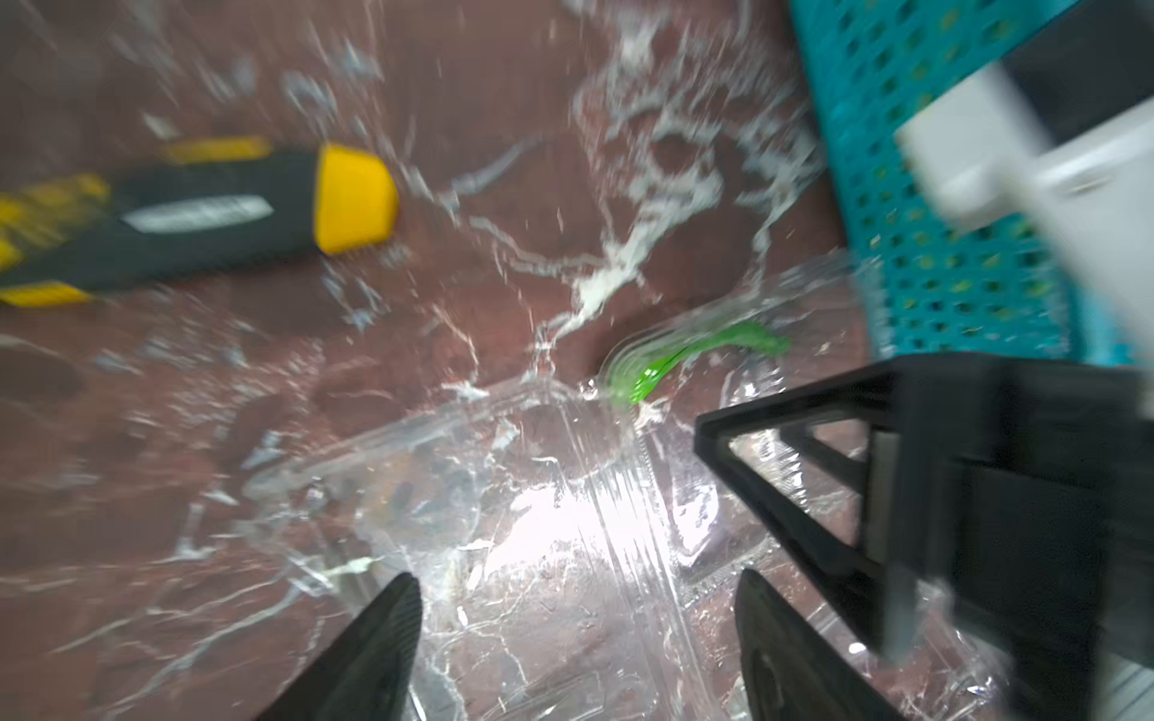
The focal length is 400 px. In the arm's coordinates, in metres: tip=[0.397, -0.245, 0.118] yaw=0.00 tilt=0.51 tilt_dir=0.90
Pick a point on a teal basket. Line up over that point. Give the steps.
Teal basket: at (975, 291)
Spot straight below the gripper: (506, 460)
Offset right in the picture ≈ 0.200 m
Offset up in the picture ≈ 0.072 m
Picture right, in the arm's axes = (cos(yaw), sin(yaw)) = (cos(0.00), sin(0.00)) = (1.000, 0.000)
Picture up, in the arm's axes = (-sin(yaw), cos(yaw)) = (0.000, 1.000)
Move = offset right * picture right + offset up * picture up = 0.200 * (1.000, 0.000) + 0.072 * (0.000, 1.000) = (0.200, 0.072) m
New position = tip + move = (0.397, -0.245) + (0.200, 0.072) = (0.597, -0.173) m
Length of the move = sqrt(0.200^2 + 0.072^2) = 0.213 m
Lined up already (within 0.02 m)? 0.213 >= 0.02, so no
